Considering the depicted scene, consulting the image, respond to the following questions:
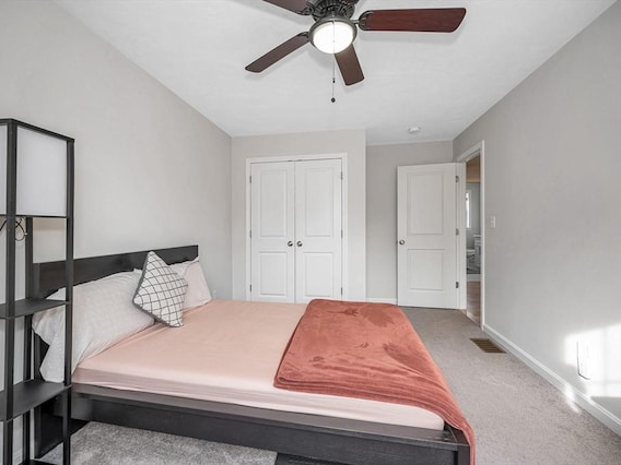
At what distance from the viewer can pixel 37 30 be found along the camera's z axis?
1.44m

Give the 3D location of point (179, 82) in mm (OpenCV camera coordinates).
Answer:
(-1155, -1322, 2425)

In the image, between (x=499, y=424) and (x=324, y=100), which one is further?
(x=324, y=100)

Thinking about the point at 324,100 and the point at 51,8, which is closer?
the point at 51,8

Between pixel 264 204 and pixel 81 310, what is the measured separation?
8.65 ft

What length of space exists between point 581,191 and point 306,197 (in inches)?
103

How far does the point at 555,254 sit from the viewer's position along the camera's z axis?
2230 mm

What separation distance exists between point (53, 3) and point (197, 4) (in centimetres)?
82

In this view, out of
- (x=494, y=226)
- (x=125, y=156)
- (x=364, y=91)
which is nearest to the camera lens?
(x=125, y=156)

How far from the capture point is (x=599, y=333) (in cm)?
185

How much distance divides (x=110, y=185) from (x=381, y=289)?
3854 mm

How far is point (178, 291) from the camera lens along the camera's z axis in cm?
196

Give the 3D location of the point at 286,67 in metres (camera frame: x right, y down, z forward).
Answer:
(-0.19, -1.32, 2.25)

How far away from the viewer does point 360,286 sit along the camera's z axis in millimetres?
3689

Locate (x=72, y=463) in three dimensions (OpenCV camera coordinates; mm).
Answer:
(-1194, 1157, 1352)

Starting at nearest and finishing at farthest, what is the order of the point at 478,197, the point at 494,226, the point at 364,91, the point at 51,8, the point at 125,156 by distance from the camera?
1. the point at 51,8
2. the point at 125,156
3. the point at 364,91
4. the point at 494,226
5. the point at 478,197

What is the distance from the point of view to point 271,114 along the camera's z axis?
3.16 meters

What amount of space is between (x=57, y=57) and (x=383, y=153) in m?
3.96

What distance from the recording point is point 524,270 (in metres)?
2.63

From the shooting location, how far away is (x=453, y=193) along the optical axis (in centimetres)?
417

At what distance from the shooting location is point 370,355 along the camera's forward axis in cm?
144

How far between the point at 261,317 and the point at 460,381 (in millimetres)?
1607

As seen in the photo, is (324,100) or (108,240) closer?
(108,240)
